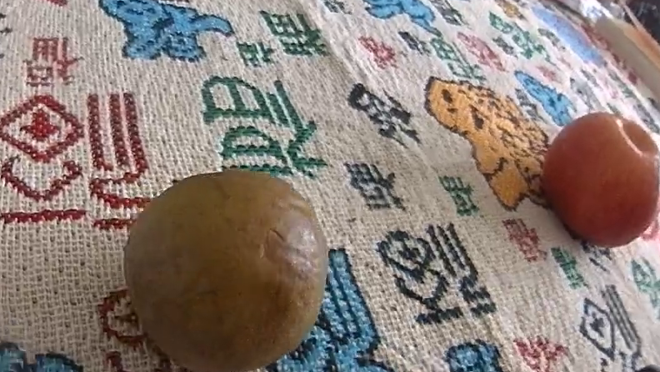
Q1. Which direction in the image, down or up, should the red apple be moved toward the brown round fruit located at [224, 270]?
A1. Down.

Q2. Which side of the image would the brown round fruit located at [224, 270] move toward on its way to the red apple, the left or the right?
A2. Right.

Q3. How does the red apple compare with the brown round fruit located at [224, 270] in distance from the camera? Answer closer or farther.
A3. Farther.

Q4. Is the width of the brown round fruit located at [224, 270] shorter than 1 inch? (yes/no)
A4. No.

